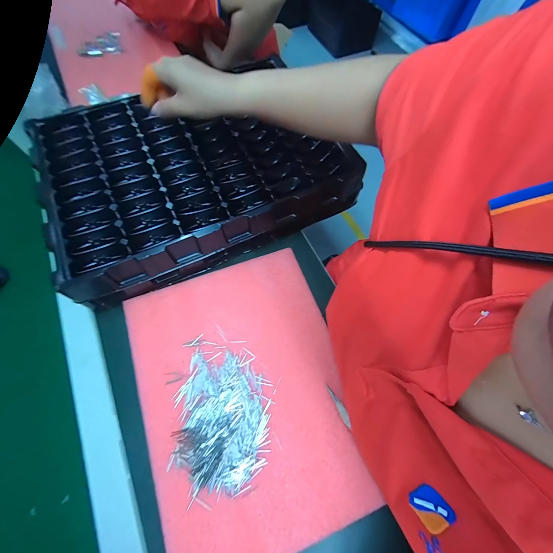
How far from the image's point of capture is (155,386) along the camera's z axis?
0.32 metres

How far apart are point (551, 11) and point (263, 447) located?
407mm

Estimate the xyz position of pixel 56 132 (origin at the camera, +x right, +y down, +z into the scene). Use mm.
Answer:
(-363, -238, 404)

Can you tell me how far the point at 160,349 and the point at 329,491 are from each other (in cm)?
26.8

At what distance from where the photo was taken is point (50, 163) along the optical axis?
37.9 cm

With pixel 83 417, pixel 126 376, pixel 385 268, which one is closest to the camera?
pixel 385 268

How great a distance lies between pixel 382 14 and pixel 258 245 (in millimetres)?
2656

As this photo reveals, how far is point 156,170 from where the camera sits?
384mm

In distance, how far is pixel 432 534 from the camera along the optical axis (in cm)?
17.4

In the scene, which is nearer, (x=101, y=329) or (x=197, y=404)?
(x=197, y=404)

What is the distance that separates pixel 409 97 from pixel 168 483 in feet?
1.49

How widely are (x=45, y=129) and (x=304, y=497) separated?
655 millimetres

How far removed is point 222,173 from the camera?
39.0 centimetres

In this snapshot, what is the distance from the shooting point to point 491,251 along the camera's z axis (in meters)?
0.13

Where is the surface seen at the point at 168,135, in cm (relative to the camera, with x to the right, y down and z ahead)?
(-18.4, -24.2, 41.8)

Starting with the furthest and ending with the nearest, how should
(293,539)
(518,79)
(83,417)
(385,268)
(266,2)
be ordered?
(266,2)
(83,417)
(293,539)
(385,268)
(518,79)

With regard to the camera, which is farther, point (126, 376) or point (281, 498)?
point (126, 376)

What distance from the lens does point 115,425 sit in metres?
0.31

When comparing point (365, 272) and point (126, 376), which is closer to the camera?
point (365, 272)

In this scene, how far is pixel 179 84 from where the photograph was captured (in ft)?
1.02

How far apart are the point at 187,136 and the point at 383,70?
302mm

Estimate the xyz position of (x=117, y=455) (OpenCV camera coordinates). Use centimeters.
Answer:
(-18.9, 21.3, 29.1)

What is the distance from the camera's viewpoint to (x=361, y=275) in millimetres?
230
